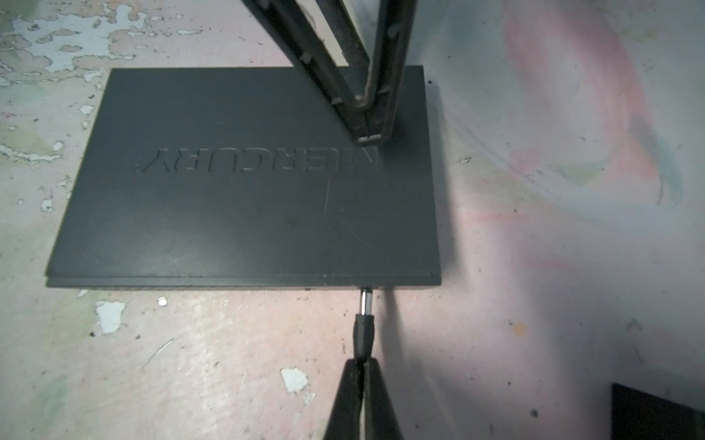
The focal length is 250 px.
Length of the flat black box marked MERCURY (longest side)? Roughly is fine. Tell me briefly. Maybe 17 cm.
How far from the plug seen at (362,334) is the flat black box marked MERCURY seen at (244,179)? Roughly is fine. Tell me briefly. approx 9 cm
What's the depth of the flat black box marked MERCURY in this frame? Roughly is fine. Use a full sentence. The camera is 12 cm from the flat black box marked MERCURY.
For this image, determine the depth of the plug. Roughly is fine. Tell me briefly. The plug sits about 10 cm away.
